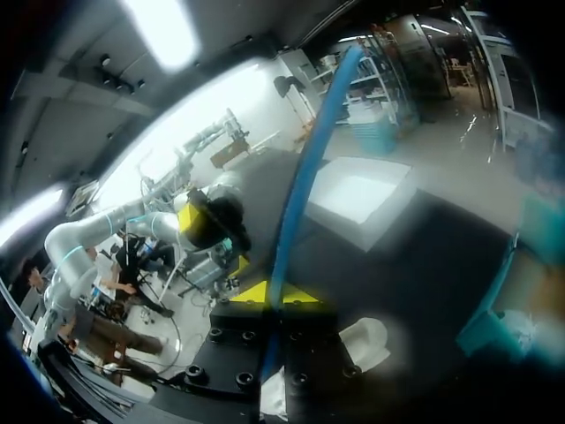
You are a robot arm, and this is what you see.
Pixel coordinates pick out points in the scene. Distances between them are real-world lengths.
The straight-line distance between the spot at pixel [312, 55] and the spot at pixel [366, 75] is 224.1 centimeters.
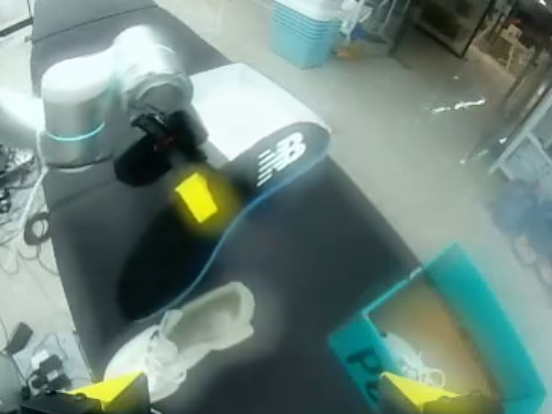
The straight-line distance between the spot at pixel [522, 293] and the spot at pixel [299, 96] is 221.2 centimeters.
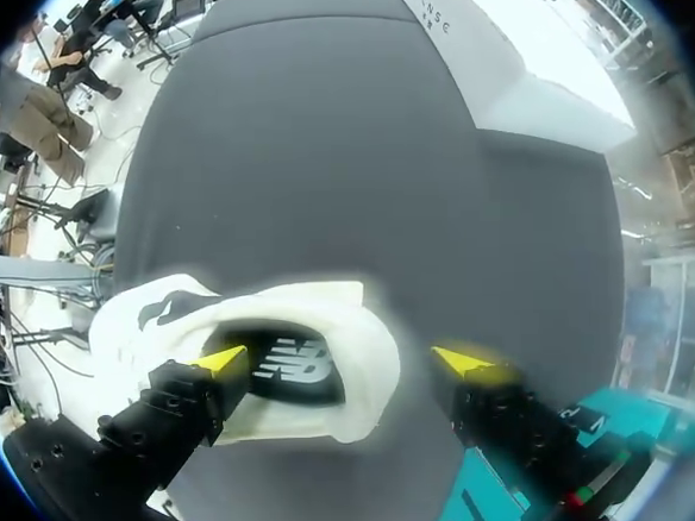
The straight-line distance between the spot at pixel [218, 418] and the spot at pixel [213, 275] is 15.5 centimeters.
